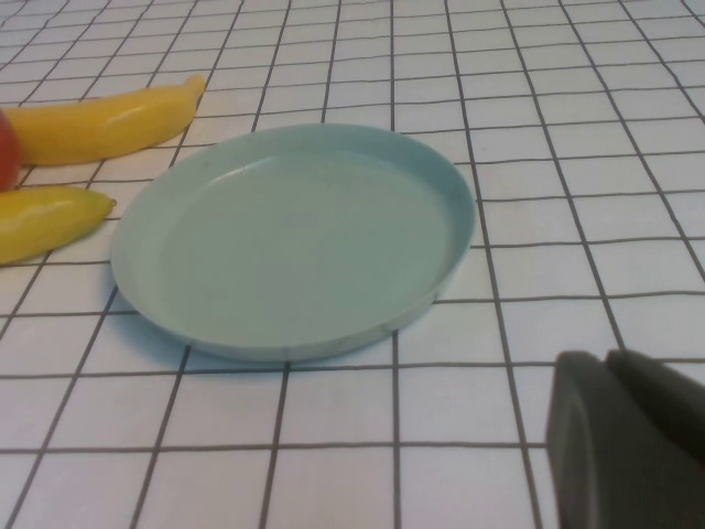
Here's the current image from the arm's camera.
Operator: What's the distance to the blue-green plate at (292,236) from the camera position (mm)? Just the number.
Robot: 375
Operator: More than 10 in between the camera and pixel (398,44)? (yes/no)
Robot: Yes
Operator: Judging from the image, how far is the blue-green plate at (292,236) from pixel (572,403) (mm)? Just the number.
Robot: 291
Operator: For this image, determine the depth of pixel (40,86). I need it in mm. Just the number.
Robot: 573
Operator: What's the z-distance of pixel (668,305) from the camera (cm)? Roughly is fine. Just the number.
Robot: 31
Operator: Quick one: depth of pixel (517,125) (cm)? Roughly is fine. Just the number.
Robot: 45
